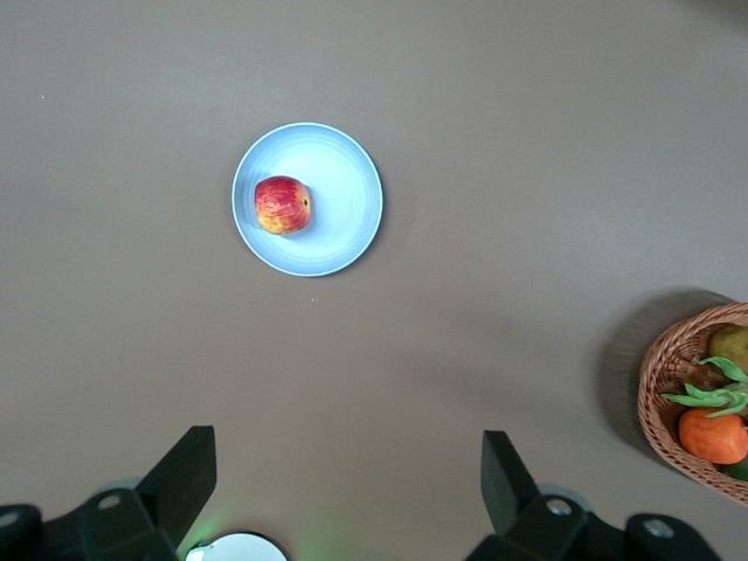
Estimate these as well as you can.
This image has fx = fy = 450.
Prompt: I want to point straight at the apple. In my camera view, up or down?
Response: up

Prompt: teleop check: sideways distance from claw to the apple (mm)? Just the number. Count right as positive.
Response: -105

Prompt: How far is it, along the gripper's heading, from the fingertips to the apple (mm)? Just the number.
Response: 393

